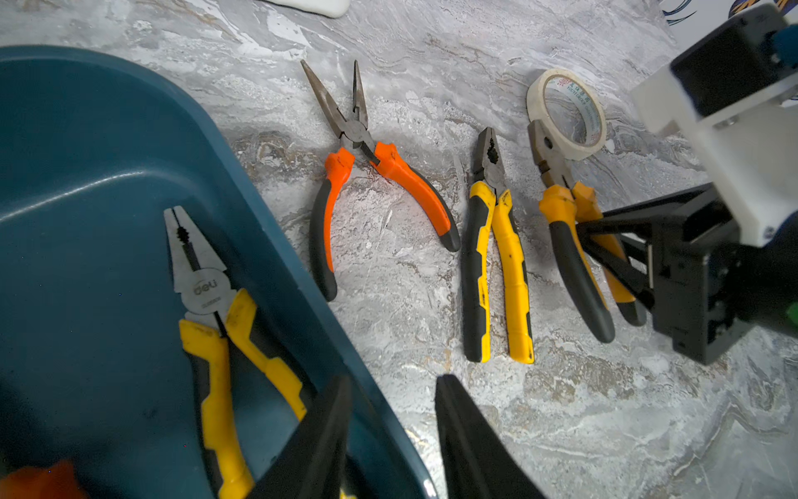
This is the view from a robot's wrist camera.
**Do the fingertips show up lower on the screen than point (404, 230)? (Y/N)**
Y.

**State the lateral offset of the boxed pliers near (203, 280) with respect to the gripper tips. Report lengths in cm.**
9 centimetres left.

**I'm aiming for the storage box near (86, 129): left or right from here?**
Left.

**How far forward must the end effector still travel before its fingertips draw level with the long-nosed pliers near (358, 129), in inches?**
5 inches.

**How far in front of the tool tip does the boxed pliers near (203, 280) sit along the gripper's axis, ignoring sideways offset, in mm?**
51 millimetres.

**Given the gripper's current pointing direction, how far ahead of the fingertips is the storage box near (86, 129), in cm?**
7 centimetres.

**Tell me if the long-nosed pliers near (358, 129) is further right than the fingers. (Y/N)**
N.

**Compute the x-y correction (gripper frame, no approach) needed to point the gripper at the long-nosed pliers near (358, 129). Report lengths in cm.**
2 centimetres left and 6 centimetres up.

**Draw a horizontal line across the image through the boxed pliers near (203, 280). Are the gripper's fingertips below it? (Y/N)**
Y.

